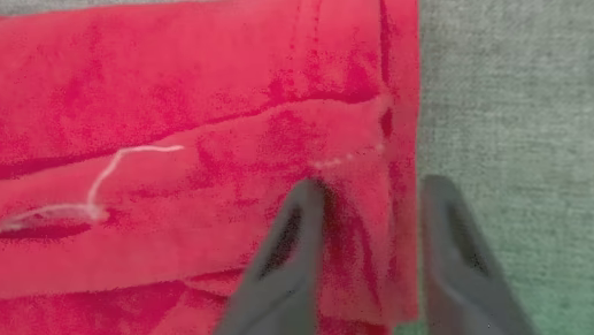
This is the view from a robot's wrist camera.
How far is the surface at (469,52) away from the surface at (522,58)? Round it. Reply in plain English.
My estimate is 1 cm.
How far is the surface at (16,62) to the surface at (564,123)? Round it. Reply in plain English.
Best guess: 12 cm.
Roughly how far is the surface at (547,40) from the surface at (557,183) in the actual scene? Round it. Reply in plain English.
I get 3 cm.
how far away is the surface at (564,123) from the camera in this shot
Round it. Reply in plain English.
I'd say 11 cm.
